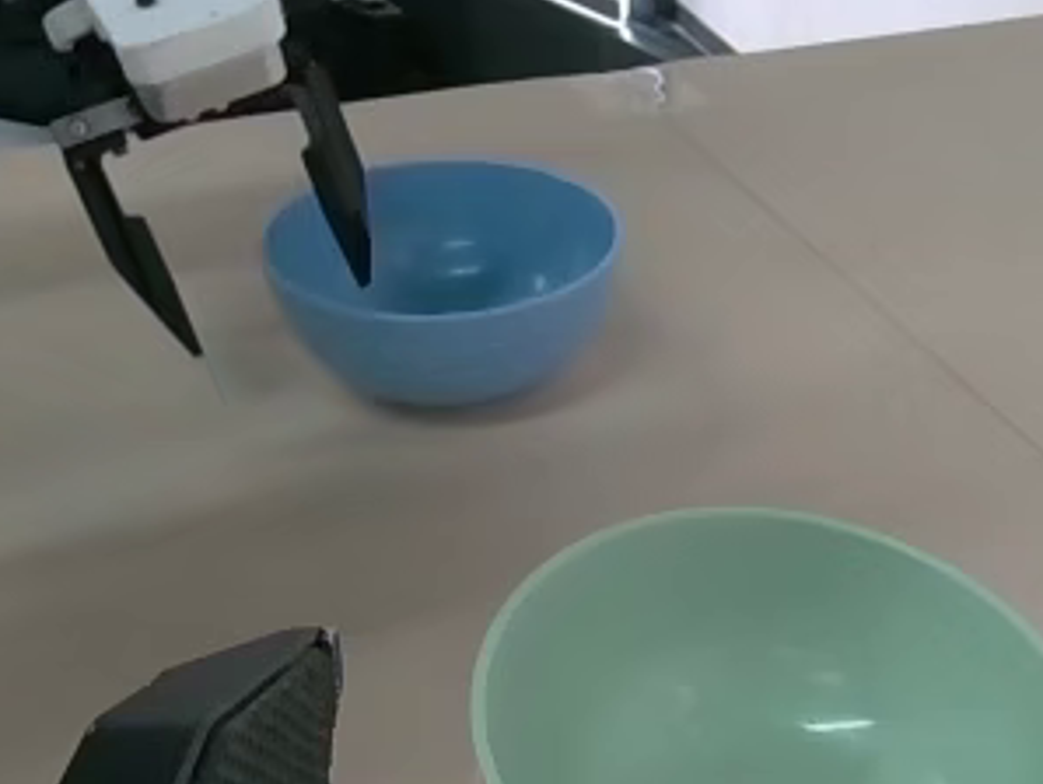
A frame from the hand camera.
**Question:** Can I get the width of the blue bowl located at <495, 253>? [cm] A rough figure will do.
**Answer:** 12

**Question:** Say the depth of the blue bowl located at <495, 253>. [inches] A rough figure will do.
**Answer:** 21

